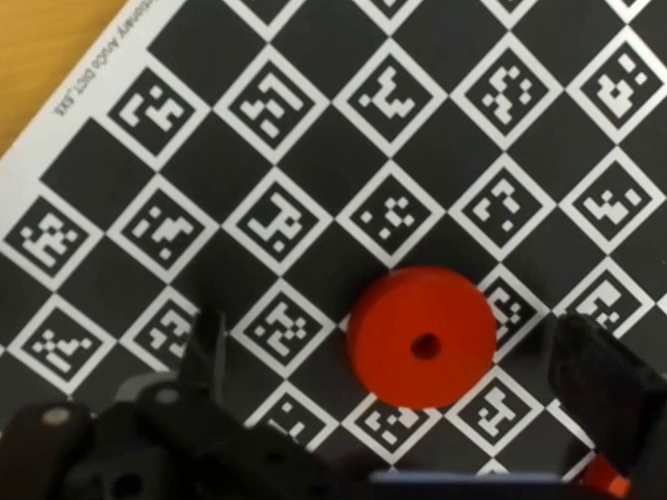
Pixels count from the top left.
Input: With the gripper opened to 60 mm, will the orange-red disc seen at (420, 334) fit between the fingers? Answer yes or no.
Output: Yes
